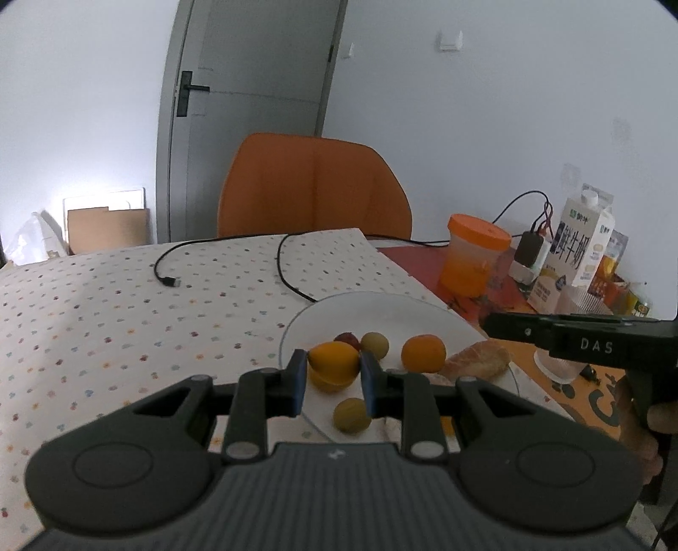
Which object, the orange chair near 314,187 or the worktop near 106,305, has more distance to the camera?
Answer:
the orange chair
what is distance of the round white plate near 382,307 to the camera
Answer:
329 mm
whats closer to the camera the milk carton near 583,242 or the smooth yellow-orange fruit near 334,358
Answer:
the smooth yellow-orange fruit
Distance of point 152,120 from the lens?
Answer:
1182 mm
